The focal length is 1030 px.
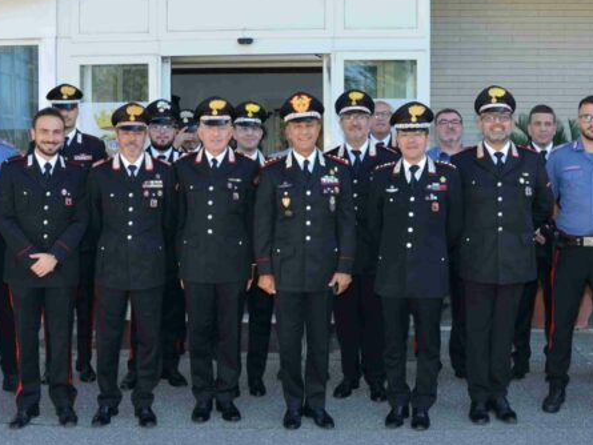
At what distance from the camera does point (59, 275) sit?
5945mm

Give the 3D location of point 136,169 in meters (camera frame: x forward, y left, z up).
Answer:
(6.06, 0.94, 0.31)

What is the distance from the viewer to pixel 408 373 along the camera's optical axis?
291 inches

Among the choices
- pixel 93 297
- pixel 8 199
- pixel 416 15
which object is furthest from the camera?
pixel 416 15

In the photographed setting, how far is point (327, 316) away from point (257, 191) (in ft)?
2.77

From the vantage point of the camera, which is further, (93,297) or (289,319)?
(93,297)

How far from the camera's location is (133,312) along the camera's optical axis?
6.16m

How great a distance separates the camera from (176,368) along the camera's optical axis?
23.6 ft

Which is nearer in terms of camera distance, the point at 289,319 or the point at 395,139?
the point at 289,319

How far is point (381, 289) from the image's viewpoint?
605 cm

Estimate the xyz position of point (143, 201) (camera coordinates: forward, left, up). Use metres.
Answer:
(6.01, 0.90, 0.12)

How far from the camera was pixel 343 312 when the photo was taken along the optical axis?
683cm

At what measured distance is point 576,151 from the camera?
21.1ft

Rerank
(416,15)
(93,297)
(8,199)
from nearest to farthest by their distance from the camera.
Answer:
(8,199) → (93,297) → (416,15)

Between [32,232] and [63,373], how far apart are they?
856 mm

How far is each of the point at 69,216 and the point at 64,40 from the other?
401cm

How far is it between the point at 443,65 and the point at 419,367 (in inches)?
222

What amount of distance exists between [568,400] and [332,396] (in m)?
1.52

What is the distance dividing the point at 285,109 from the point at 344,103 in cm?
69

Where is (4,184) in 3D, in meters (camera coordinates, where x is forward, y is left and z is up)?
(5.93, 1.69, 0.22)

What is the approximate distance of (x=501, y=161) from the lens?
6101mm

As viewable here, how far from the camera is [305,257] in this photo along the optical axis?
5.92m
